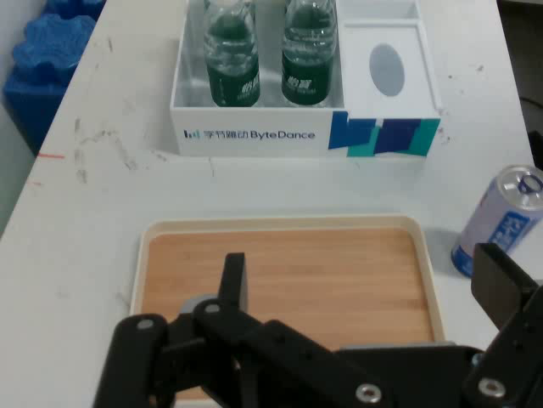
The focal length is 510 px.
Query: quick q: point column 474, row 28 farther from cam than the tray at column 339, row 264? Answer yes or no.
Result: Yes.
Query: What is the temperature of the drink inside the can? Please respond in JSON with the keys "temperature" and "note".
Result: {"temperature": null, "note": "The temperature of the drink cannot be determined from the photograph."}
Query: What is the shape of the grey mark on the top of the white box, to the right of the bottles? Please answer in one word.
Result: Oval
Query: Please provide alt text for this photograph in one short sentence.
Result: A black robotic gripper is positioned above a white table holding a tray, a can and a box of bottles.
